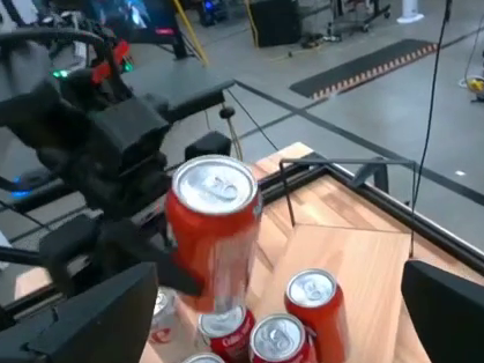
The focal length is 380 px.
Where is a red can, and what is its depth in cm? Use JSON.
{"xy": [214, 201], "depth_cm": 23.6}
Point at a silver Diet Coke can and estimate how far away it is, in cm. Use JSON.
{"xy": [171, 333], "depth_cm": 51.0}
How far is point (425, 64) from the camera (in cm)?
326.0
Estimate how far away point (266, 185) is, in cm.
86.8
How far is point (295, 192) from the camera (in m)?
0.838
